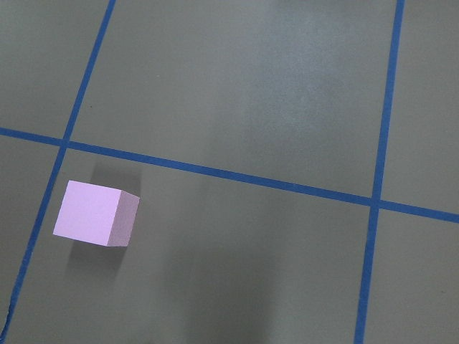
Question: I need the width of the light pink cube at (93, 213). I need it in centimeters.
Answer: Maybe 8.3 cm.

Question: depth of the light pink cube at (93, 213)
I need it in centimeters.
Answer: The light pink cube at (93, 213) sits about 35.4 cm away.

